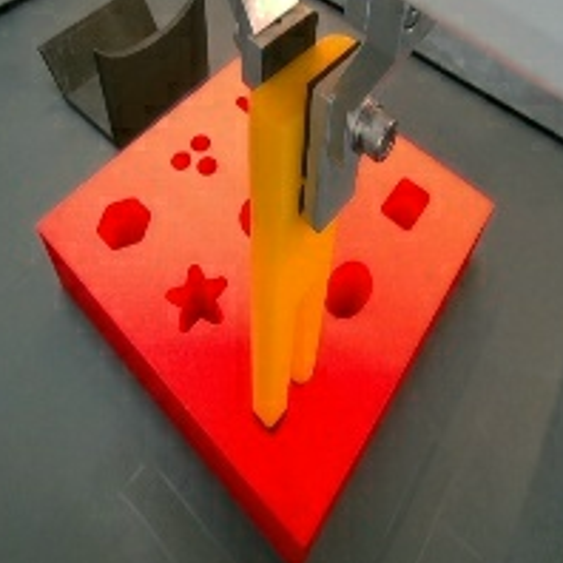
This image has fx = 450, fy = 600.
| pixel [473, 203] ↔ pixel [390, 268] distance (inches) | 3.3 |
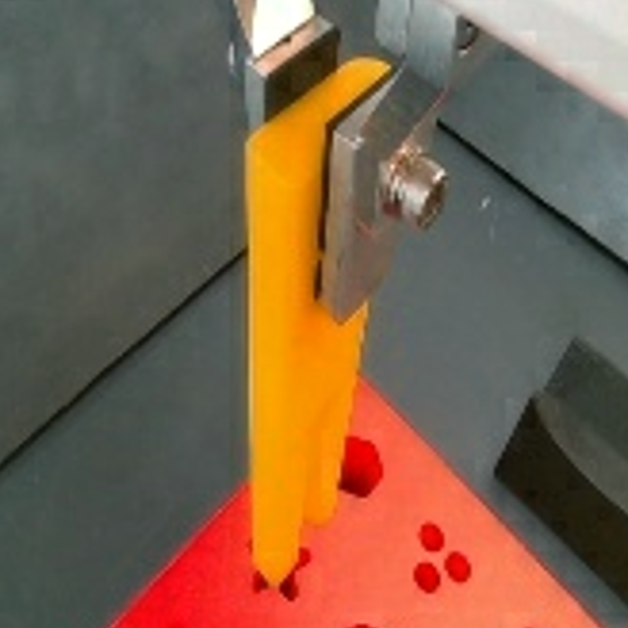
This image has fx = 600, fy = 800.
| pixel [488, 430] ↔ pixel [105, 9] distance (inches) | 14.7 |
